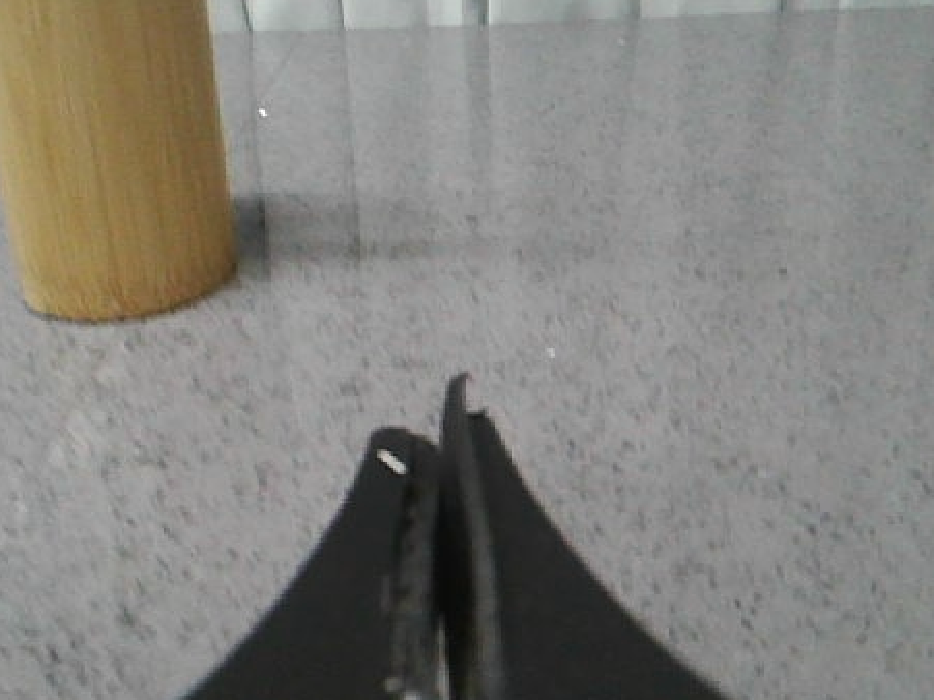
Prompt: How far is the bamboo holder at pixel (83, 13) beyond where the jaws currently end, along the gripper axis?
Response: Approximately 22.6cm.

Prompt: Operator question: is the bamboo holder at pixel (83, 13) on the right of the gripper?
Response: no

